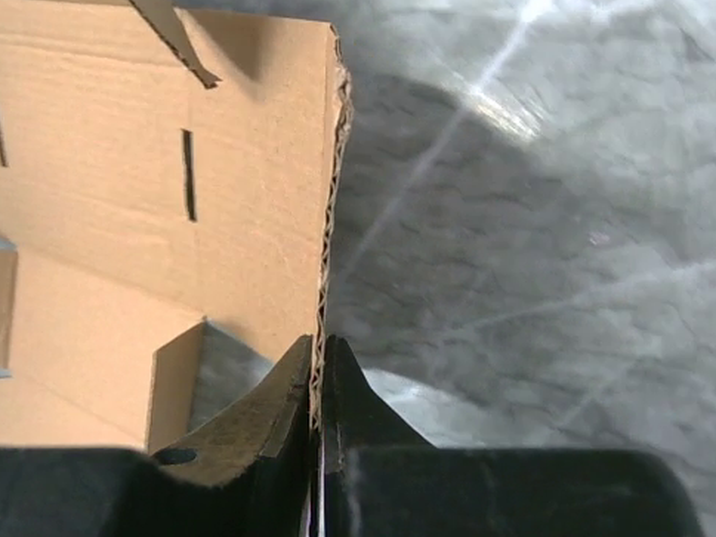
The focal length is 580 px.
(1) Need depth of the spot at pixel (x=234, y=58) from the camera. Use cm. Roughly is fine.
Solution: 17cm
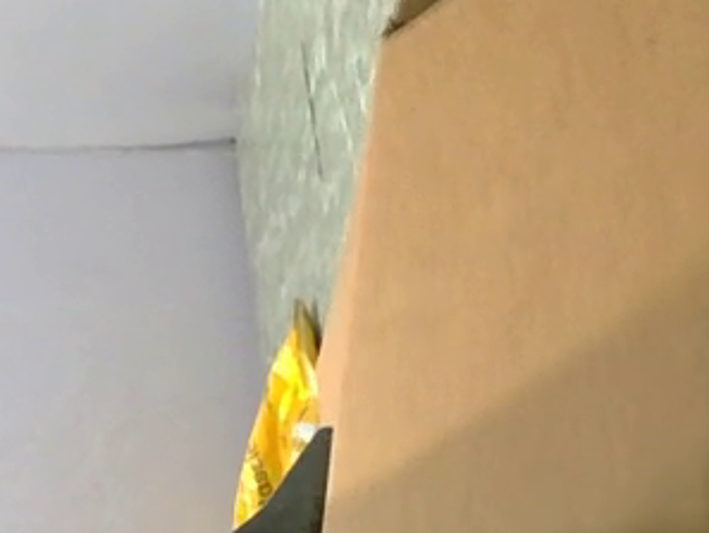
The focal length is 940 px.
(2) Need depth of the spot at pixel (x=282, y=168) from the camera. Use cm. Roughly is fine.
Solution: 71cm
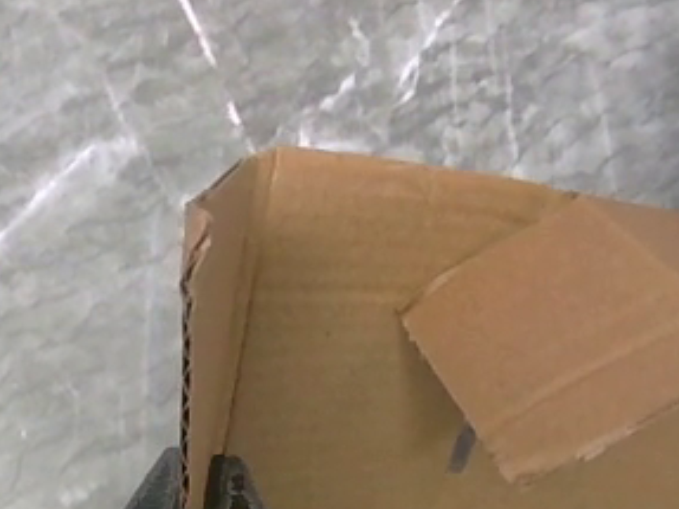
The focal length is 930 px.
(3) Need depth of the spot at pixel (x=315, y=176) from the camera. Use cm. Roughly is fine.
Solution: 15cm
